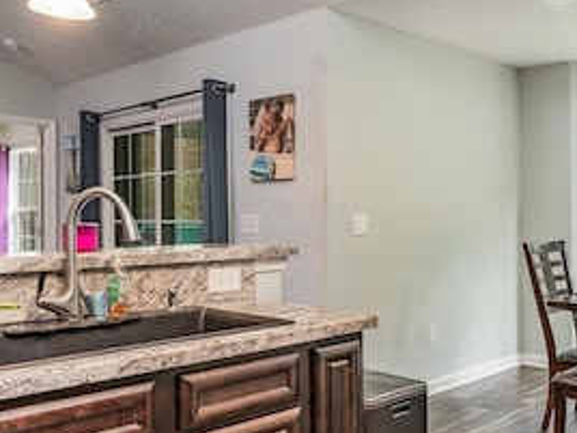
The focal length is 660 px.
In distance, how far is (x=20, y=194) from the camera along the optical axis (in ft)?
26.8

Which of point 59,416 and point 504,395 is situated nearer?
point 59,416

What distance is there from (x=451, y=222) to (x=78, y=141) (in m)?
3.26

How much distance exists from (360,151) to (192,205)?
1462mm

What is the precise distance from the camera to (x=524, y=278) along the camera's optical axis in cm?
514

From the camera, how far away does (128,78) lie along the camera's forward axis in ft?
18.2

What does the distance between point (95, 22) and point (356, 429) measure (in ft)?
12.5

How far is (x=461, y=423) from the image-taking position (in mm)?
3759

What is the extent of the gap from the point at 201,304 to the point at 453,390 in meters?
2.67

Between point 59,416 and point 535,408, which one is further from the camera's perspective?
point 535,408

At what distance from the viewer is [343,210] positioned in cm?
387

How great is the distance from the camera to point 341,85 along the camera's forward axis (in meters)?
3.87

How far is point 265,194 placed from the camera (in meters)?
4.20

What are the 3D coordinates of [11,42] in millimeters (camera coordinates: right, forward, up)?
(-2084, 5744, 1369)

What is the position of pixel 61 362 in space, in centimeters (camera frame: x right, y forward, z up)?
(-47, 158, -32)

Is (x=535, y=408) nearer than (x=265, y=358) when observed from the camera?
No

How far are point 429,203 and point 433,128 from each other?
525mm

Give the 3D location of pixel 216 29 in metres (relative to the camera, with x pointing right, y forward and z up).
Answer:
(-0.42, 4.41, 1.20)

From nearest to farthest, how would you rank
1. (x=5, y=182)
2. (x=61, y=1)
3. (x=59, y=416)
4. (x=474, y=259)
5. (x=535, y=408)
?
(x=59, y=416)
(x=61, y=1)
(x=535, y=408)
(x=474, y=259)
(x=5, y=182)

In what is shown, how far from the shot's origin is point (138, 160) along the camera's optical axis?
5.61 m

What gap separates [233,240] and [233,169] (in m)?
0.46

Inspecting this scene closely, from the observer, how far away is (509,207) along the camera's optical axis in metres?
5.06

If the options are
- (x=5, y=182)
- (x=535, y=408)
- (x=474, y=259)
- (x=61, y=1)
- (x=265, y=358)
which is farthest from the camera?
(x=5, y=182)
